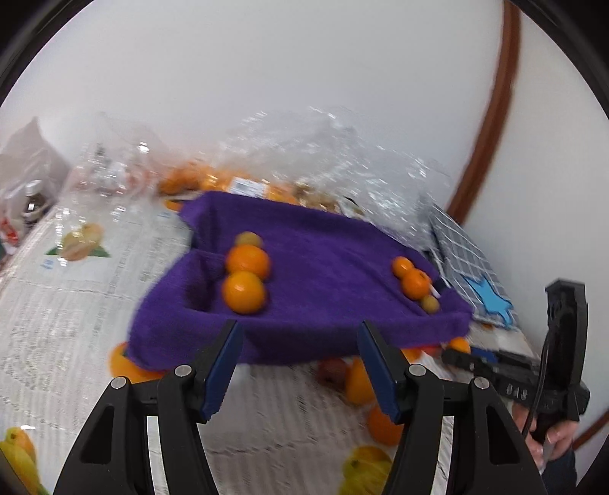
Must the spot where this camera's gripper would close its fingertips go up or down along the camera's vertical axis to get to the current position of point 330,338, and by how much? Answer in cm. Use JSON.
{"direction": "down", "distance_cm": 2.1}

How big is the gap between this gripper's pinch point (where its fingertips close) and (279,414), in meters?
0.066

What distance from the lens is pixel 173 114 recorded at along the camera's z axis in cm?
32.6

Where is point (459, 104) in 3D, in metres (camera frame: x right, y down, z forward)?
(0.453, -0.457, 0.434)

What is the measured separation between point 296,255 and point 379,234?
161 mm

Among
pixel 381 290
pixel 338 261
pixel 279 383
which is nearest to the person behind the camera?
pixel 279 383

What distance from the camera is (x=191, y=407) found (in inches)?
2.40

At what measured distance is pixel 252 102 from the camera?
360mm

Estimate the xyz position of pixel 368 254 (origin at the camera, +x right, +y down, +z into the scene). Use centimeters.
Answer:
(10.4, -1.4, 35.0)

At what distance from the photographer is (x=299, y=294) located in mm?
228

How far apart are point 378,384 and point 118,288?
0.206 m

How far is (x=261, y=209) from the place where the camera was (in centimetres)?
30.4

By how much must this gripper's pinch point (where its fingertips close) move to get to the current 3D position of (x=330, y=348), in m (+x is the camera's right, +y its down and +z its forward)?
(0.023, 0.031, 0.042)

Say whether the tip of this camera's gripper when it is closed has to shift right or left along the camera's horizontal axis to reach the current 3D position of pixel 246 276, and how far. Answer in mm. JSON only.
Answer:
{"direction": "left", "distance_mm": 42}

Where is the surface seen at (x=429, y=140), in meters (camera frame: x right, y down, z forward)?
(0.346, -0.332, 0.496)

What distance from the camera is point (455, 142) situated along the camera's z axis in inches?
20.22

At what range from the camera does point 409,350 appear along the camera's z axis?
217 mm

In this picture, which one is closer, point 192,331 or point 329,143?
point 192,331

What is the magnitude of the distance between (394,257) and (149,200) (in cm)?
38.0

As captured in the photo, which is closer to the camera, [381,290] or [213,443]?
[213,443]

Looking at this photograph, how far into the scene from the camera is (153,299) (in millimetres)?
134

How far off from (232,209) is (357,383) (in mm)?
245

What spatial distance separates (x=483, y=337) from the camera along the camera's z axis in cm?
27.4

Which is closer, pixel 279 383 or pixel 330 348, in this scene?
pixel 279 383

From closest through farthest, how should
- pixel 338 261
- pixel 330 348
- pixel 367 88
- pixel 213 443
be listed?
pixel 213 443, pixel 330 348, pixel 338 261, pixel 367 88

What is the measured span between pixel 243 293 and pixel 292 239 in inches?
6.07

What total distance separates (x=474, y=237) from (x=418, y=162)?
0.465 m
